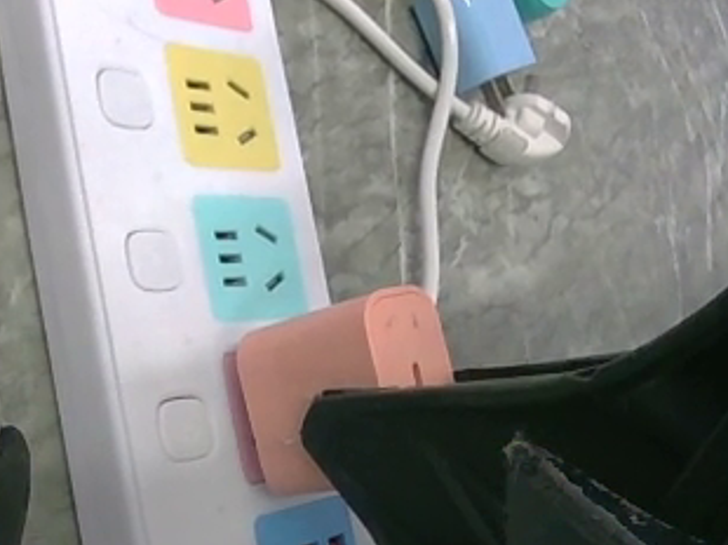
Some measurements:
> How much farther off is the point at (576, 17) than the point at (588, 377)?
0.359 metres
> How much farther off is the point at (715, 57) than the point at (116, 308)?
0.434 metres
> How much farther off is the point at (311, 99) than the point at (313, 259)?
0.066 metres
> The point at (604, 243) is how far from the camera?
0.462 metres
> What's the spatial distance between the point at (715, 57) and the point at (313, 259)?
0.477 metres
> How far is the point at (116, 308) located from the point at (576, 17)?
0.366 metres
